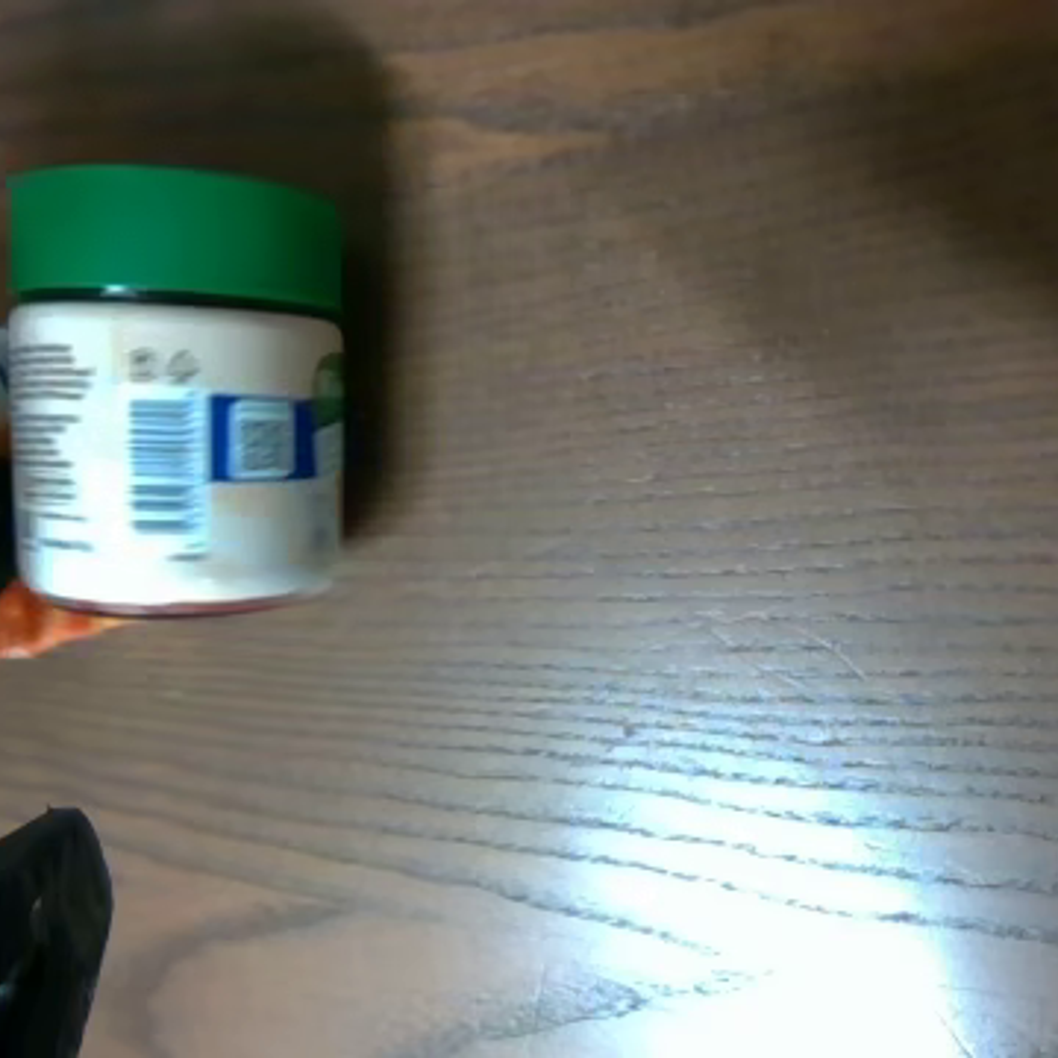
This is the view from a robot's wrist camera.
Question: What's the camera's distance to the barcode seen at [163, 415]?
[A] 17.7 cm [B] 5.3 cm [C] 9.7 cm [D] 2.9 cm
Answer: [A]

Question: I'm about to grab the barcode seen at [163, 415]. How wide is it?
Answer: 1.2 cm

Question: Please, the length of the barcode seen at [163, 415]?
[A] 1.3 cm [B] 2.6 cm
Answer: [B]

